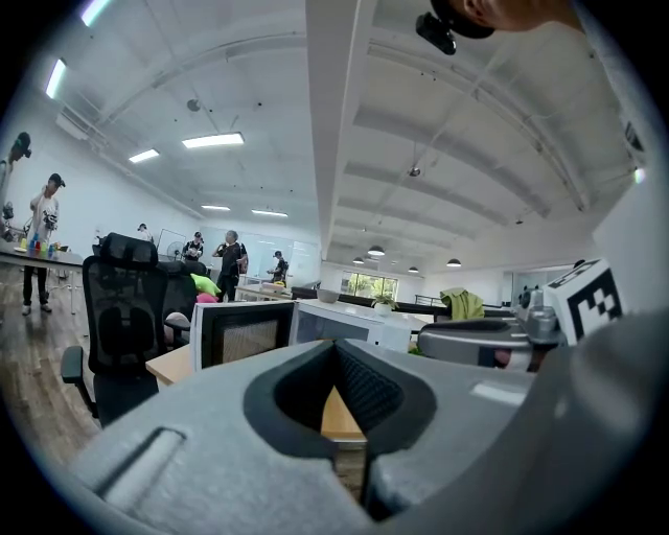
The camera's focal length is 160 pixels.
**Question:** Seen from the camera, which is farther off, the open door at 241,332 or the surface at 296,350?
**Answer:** The open door at 241,332.

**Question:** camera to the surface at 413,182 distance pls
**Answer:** Approx. 3.3 metres.

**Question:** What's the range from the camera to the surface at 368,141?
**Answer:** Approx. 2.5 metres.

